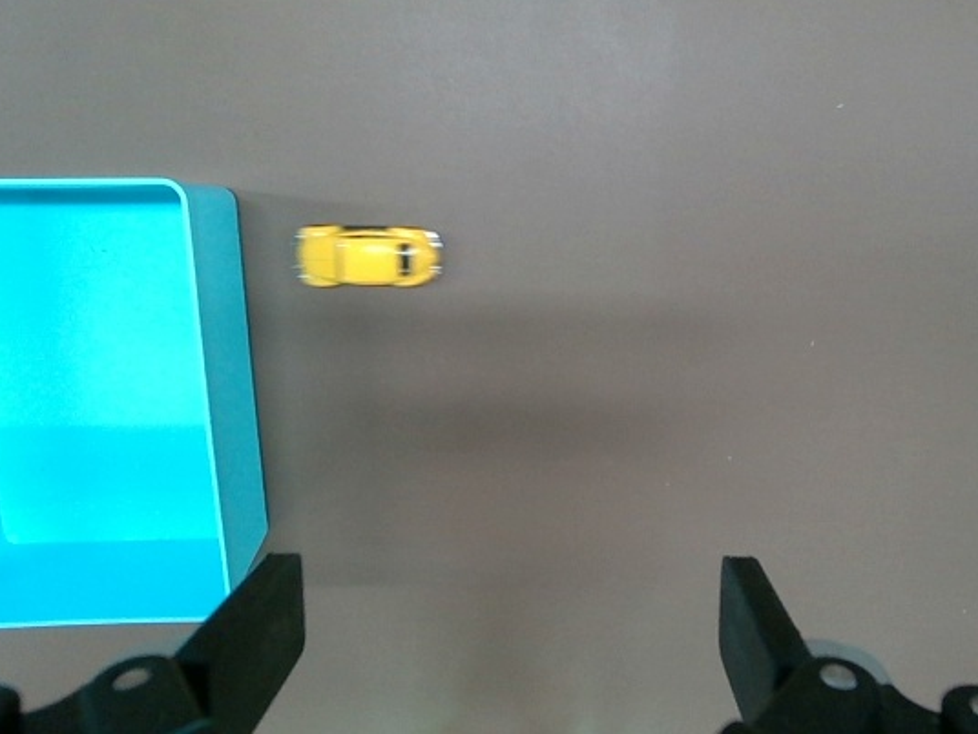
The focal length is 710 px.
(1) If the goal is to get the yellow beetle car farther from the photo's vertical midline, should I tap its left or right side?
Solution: Right.
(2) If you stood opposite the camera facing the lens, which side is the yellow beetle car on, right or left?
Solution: Right.
